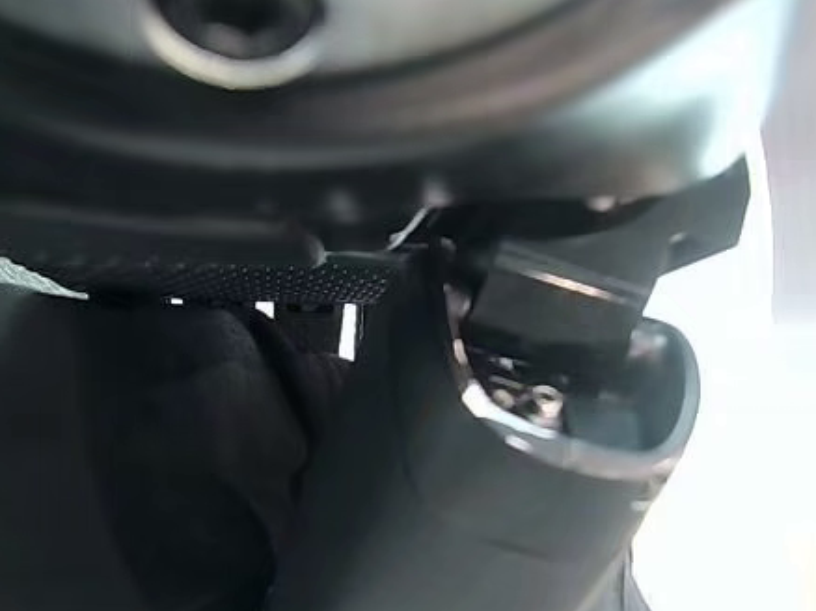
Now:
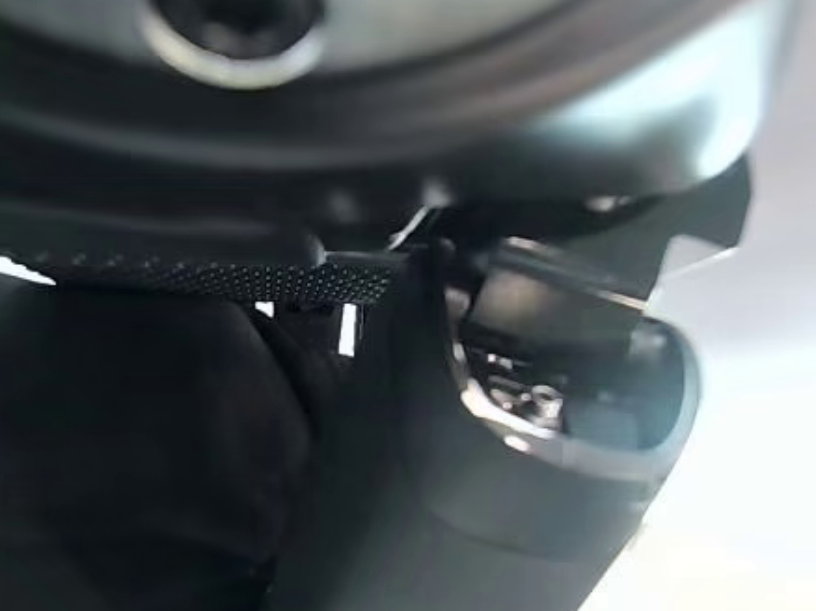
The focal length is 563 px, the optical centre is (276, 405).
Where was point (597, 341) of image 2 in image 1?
on the gripper
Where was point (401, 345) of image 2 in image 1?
on the gripper
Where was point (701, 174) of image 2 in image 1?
on the gripper
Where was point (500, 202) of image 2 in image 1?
on the gripper
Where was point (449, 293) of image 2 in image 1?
on the gripper
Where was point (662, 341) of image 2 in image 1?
on the gripper
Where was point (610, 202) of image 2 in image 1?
on the gripper
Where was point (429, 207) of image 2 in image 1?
on the gripper
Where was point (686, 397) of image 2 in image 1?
on the gripper
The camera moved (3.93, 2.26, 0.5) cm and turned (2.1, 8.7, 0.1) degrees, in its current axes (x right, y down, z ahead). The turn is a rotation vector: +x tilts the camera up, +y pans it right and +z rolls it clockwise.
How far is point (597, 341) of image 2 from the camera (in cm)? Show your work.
Same point in image 1: it moves with the camera, so can't triangulate
Depth by eye ≈ 6.5 cm
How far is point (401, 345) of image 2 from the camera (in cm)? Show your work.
Same point in image 1: it moves with the camera, so can't triangulate
Depth by eye ≈ 6.5 cm
